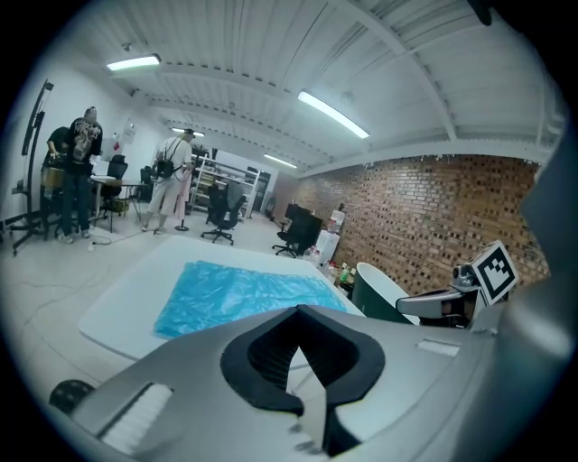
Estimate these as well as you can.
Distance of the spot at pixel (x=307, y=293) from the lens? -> 50.7 centimeters
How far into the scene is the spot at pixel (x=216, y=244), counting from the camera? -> 64.5 centimeters
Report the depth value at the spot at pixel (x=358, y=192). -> 241.9 centimeters
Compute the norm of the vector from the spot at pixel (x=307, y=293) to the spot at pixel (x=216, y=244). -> 50.1 centimeters
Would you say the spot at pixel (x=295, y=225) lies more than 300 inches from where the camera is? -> No
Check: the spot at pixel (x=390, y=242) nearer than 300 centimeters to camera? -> Yes
